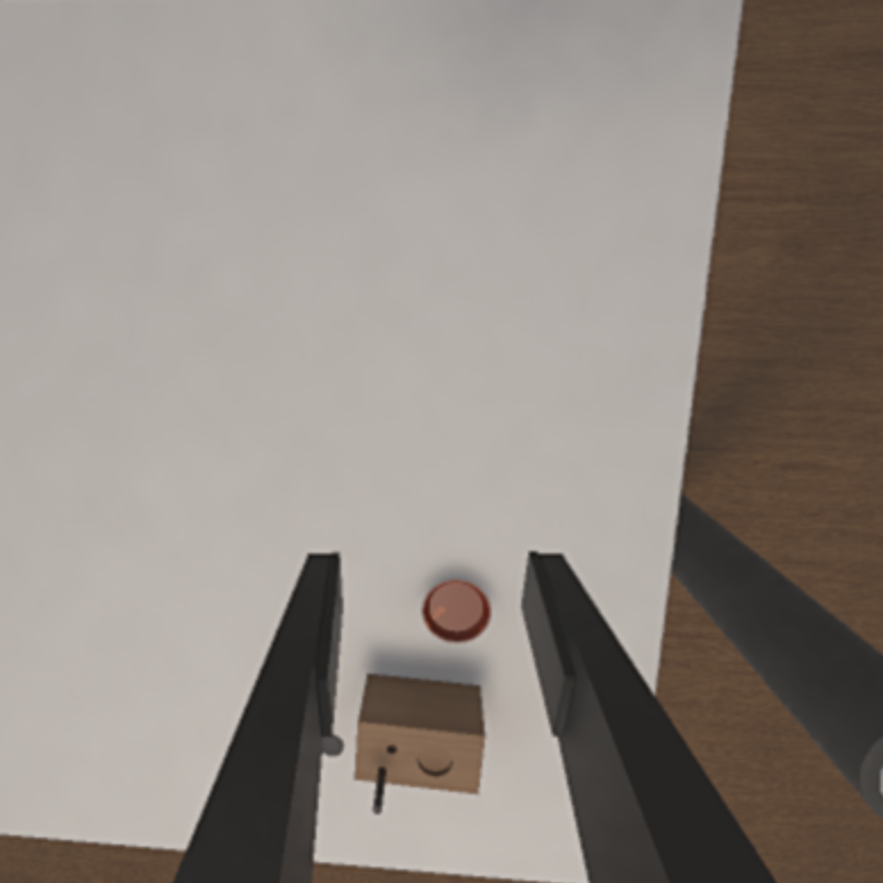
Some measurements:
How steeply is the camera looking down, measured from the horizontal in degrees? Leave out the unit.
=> 77
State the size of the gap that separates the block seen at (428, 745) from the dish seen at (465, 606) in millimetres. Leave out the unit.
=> 38
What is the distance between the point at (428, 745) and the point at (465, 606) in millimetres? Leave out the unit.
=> 96
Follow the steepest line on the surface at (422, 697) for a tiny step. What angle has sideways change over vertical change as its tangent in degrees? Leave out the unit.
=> 0
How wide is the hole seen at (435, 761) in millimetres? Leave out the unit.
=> 24
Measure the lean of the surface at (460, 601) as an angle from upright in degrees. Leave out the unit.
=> 90
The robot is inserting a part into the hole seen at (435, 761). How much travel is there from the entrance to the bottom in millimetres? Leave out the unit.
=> 5
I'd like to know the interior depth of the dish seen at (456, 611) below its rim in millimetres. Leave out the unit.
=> 7
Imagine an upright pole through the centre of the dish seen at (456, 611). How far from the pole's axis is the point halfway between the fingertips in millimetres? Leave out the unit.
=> 155
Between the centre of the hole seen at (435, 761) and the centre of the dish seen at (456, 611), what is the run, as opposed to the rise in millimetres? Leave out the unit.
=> 88
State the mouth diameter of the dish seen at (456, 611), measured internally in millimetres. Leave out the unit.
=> 47
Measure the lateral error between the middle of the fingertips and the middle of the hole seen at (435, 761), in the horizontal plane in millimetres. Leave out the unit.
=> 241
